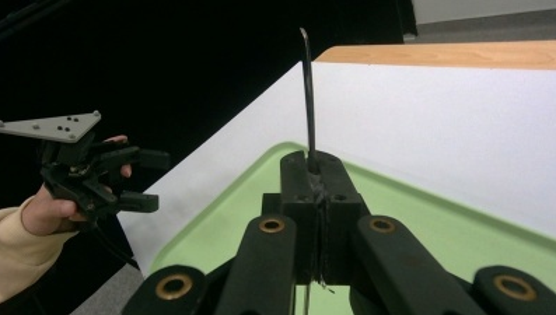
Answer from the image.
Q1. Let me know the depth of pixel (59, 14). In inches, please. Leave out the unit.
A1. 35.5

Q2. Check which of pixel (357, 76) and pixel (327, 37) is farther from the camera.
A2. pixel (327, 37)

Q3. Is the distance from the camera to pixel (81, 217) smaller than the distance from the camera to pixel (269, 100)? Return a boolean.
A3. true

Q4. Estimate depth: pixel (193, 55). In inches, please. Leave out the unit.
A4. 45.3

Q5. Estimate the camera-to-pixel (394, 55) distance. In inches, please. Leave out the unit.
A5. 22.7

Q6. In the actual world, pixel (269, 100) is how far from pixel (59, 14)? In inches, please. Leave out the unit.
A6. 29.5

